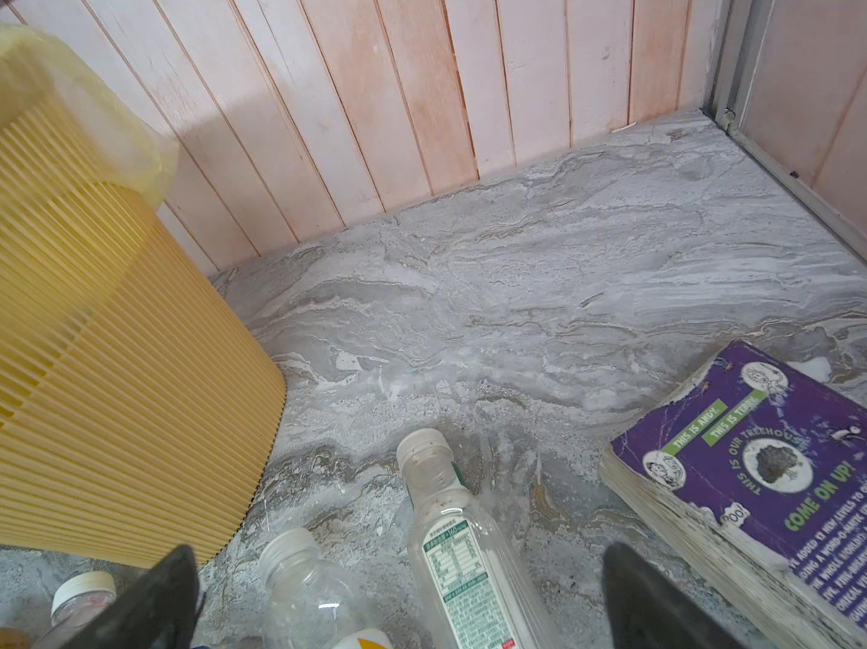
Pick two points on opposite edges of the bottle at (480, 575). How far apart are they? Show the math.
Actual size: about 5.6 cm
Edge pixels: (424, 602), (519, 557)
Size in the image = sqrt((519 - 424)^2 + (602 - 557)^2) = 105 px
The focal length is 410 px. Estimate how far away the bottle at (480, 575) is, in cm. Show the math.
Distance from the camera = focal length * actual size / size in the image = 410 * 5.6 / 105 = 21.9 cm
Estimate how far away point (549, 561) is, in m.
0.260
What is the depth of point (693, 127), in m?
0.437
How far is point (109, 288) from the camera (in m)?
0.251
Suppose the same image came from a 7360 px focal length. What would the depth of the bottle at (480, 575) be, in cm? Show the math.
Distance from the camera = focal length * actual size / size in the image = 7360 * 5.6 / 105 = 392.5 cm
